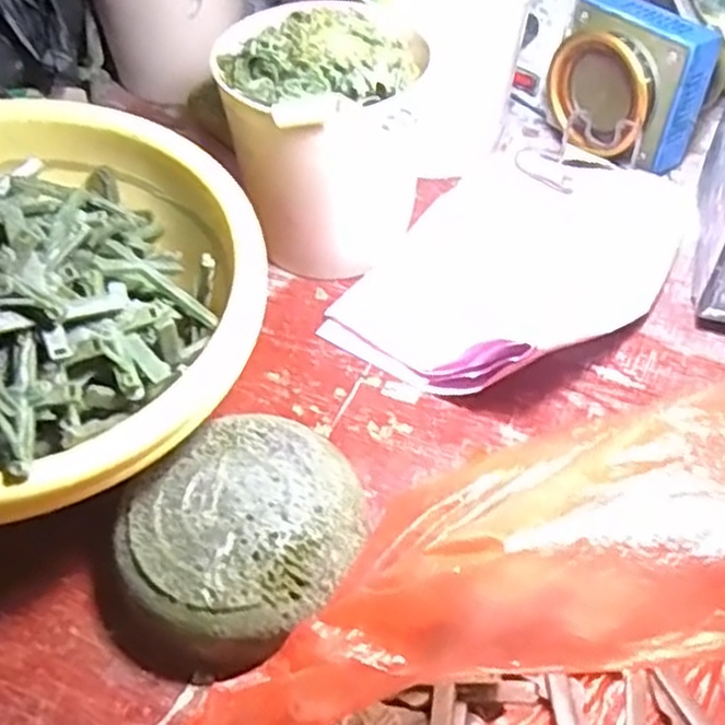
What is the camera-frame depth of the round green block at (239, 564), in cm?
34.7
